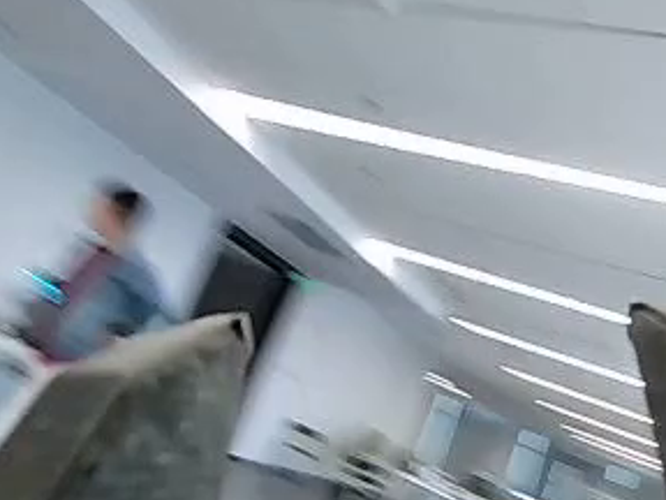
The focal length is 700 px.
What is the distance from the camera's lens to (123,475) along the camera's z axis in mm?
66

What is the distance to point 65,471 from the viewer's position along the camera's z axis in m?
0.061

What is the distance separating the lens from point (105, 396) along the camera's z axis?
0.068m

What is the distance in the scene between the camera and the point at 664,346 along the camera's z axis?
0.082 meters
